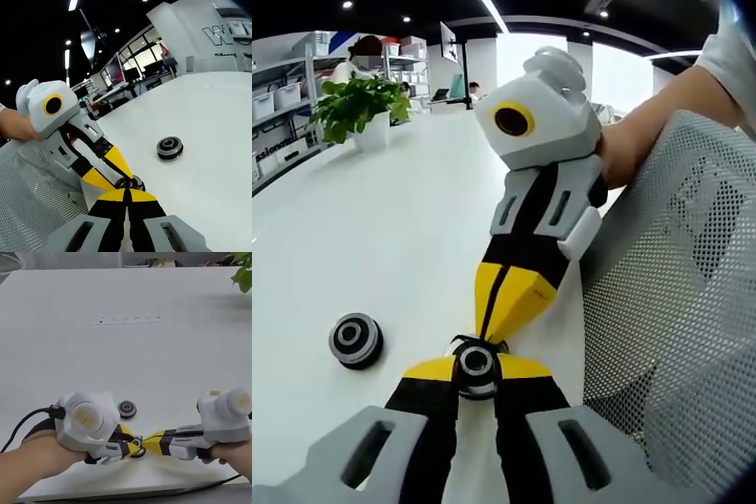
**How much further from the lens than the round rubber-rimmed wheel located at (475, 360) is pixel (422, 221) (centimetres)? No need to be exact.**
13 cm

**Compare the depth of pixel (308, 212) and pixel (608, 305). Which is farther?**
Pixel (308, 212)

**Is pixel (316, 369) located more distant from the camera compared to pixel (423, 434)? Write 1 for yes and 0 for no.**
1

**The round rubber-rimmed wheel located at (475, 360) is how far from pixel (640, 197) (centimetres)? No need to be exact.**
20 cm

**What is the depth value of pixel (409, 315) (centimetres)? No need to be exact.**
16 cm

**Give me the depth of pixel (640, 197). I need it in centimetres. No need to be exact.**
18 cm

